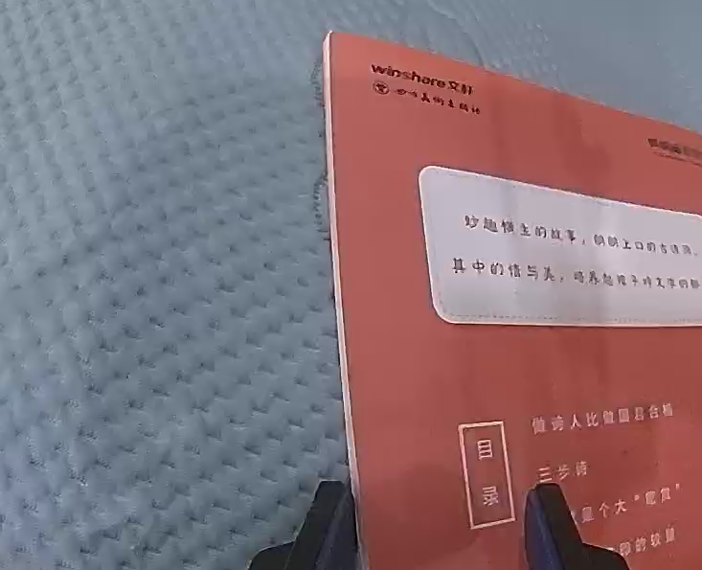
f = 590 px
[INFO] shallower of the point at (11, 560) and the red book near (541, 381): point at (11, 560)
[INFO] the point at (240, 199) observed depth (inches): 5.2
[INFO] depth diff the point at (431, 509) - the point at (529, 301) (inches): -1.1
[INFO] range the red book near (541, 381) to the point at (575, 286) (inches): 1.3
